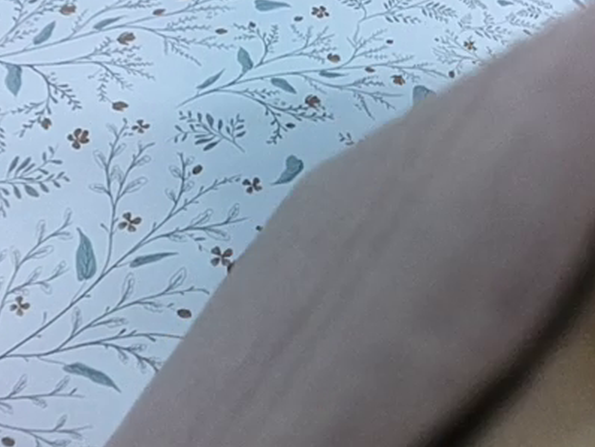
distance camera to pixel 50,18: 39.0 cm
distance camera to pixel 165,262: 30.0 cm
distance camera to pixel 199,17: 40.8 cm
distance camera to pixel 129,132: 34.2 cm
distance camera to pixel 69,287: 28.5 cm
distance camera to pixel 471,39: 43.7 cm
